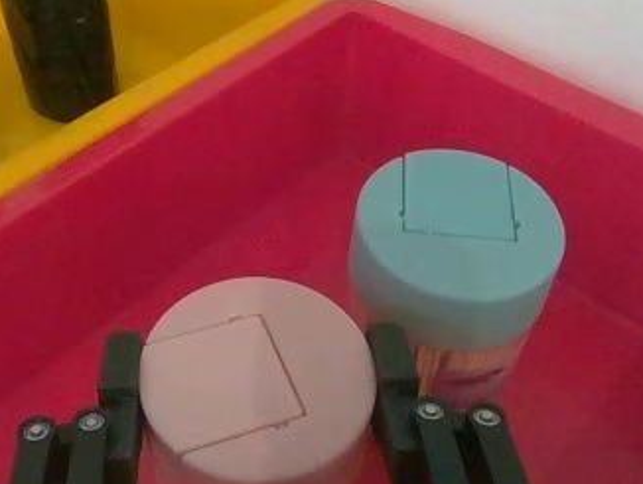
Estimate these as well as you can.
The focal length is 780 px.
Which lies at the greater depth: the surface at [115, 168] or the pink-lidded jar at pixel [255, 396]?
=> surface at [115, 168]
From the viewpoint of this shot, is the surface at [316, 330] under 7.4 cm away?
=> no
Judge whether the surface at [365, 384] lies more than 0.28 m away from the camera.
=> no
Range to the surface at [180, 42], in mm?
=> 341
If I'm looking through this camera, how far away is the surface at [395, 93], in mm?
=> 275
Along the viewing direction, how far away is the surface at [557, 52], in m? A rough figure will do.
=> 0.26
